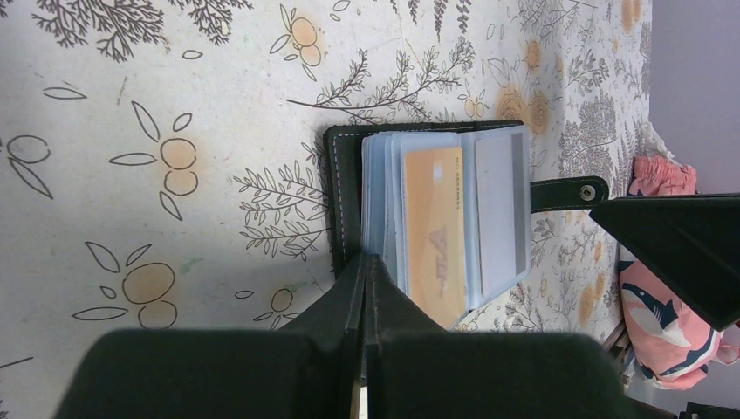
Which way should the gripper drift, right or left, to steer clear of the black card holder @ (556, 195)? Left
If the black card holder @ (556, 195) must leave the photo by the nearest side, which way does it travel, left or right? Right
